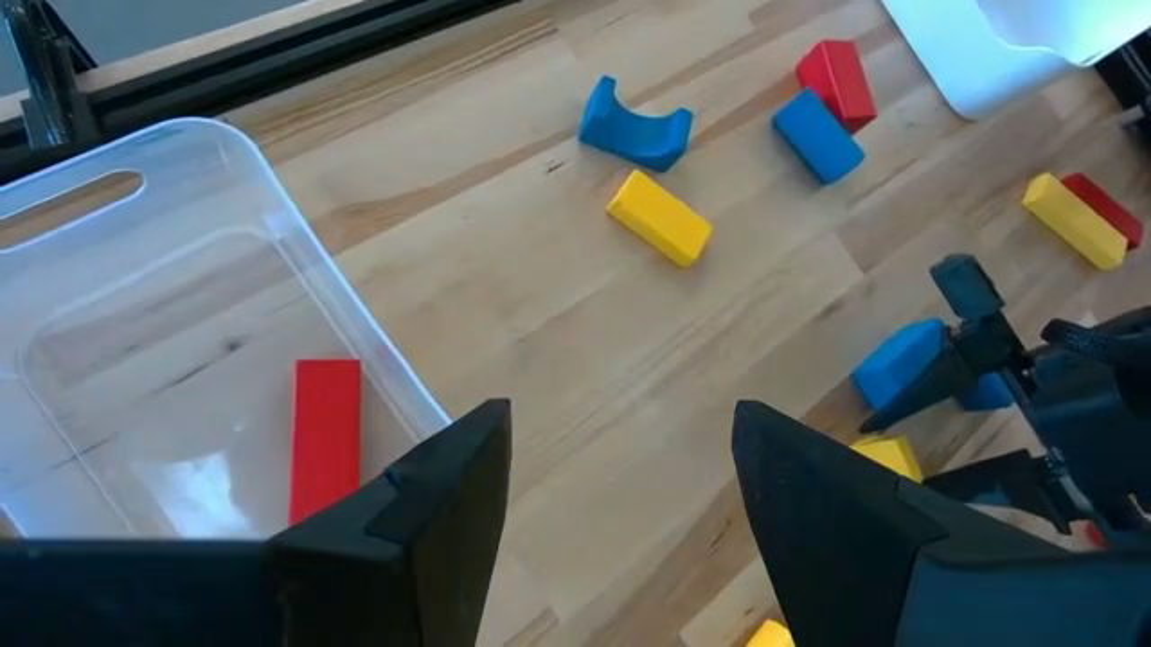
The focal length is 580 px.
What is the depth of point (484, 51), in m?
0.36
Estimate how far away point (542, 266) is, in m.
0.34
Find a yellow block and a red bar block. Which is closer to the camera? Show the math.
Yellow block: at (644, 207), depth ~ 34.9 cm
Red bar block: at (1085, 189), depth ~ 48.1 cm
Compare the depths: 34.9 < 48.1
Answer: yellow block
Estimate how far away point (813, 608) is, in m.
0.08
